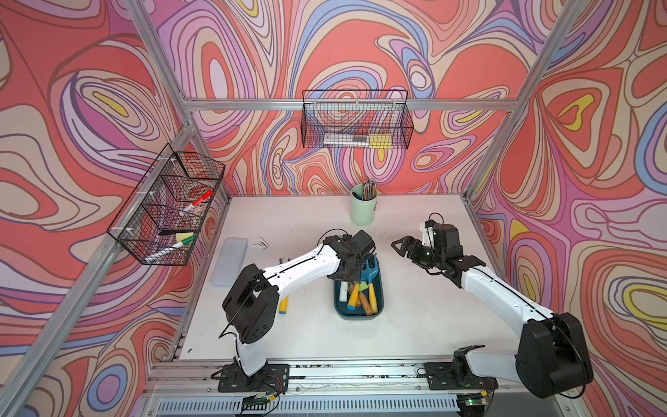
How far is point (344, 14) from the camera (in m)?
0.74
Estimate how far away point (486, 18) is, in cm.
74.7
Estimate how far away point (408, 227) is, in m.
1.12
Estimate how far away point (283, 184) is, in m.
1.22
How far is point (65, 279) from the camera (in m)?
0.54
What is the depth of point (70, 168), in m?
0.53
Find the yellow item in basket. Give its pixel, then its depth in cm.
(384, 138), 92.6 cm
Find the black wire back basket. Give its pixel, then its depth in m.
(357, 119), 0.989 m
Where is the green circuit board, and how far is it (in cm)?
(258, 401), 71.7 cm
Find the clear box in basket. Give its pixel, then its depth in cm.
(339, 140), 83.8 cm
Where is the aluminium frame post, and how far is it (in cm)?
(497, 148), 104.9 cm
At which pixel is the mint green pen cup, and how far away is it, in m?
(363, 197), 1.060 m
